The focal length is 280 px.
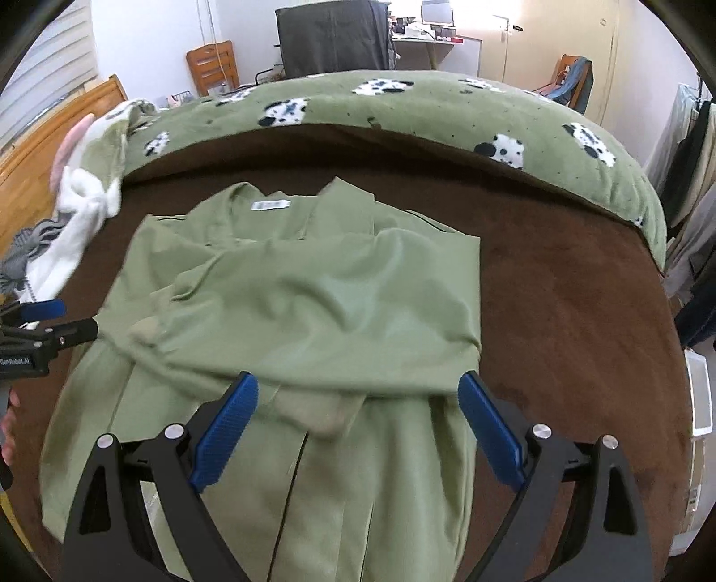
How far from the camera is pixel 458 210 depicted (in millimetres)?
385

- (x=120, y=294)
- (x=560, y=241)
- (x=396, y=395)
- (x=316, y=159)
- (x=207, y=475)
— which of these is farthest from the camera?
(x=316, y=159)

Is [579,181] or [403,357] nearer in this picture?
[403,357]

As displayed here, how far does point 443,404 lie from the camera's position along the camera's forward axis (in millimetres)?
211

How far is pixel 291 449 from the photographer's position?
205 millimetres

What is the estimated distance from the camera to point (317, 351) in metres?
0.222

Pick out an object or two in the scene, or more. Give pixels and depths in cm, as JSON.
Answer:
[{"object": "jacket", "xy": [313, 304], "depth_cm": 25.3}]

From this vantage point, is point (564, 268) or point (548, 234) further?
point (548, 234)

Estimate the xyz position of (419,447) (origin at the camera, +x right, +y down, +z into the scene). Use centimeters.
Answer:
(5.0, 11.8, 19.3)

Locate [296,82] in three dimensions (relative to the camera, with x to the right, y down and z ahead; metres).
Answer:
(-0.135, -0.487, 0.468)

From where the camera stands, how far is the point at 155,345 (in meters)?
0.239

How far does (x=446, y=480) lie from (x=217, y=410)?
184 mm

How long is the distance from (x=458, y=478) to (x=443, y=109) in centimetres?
50.2

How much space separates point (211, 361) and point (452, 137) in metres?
0.451

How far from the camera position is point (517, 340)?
0.258m

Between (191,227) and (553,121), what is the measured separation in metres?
0.684

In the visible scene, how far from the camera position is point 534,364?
24.0cm

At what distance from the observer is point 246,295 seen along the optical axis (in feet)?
0.896
